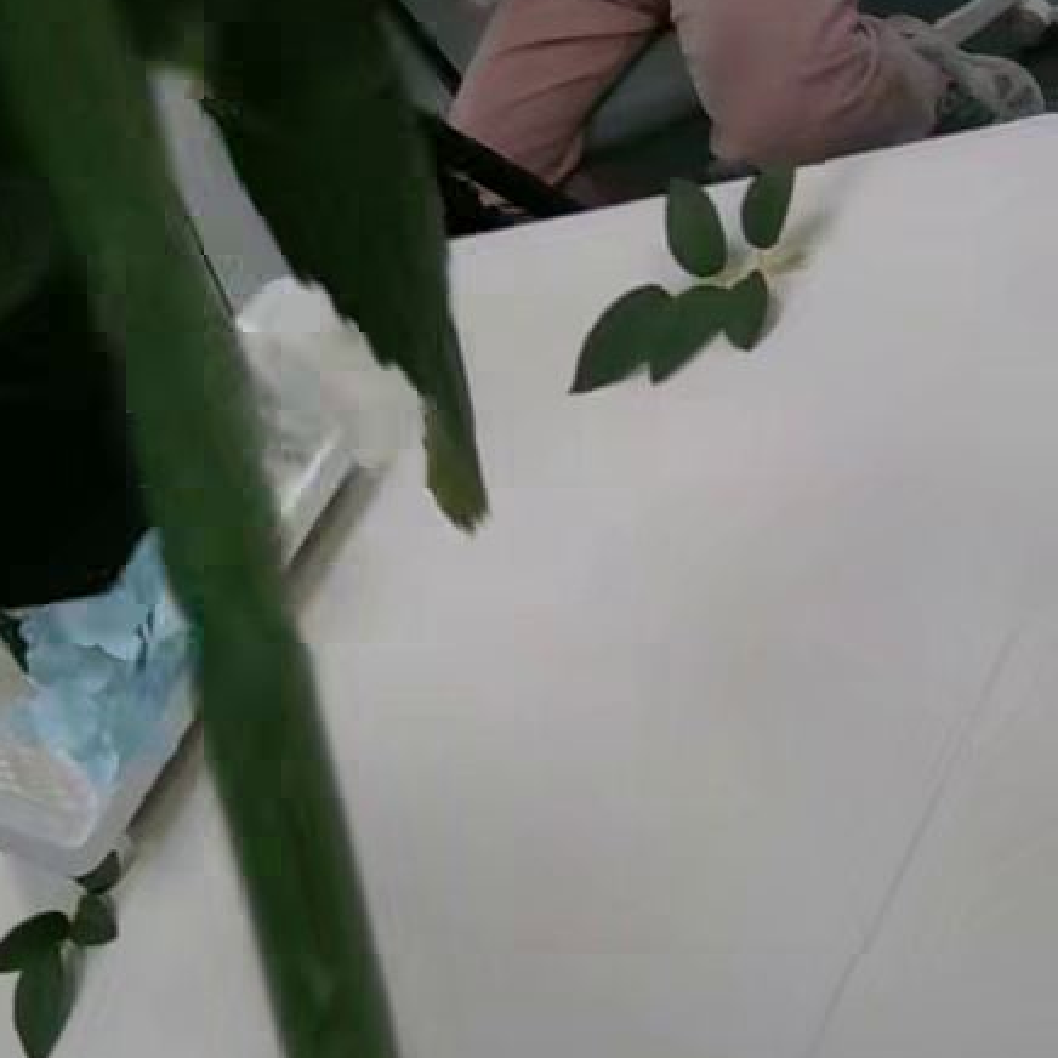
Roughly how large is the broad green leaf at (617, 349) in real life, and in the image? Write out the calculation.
True span ~ 5.9 cm
Edge pixels: (599, 386), (650, 284)
Apparent span = sqrt((650 - 599)**2 + (386 - 284)**2) = 114 px
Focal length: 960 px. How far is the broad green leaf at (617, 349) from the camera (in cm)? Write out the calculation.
Distance from the camera = focal length * true span / apparent span = 960 * 5.9 / 114 = 49.7 cm
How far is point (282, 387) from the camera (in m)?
0.639
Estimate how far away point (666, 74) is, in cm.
130.0
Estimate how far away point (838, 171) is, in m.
0.475
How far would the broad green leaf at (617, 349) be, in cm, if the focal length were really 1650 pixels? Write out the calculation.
Distance from the camera = focal length * true span / apparent span = 1650 * 5.9 / 114 = 85.4 cm
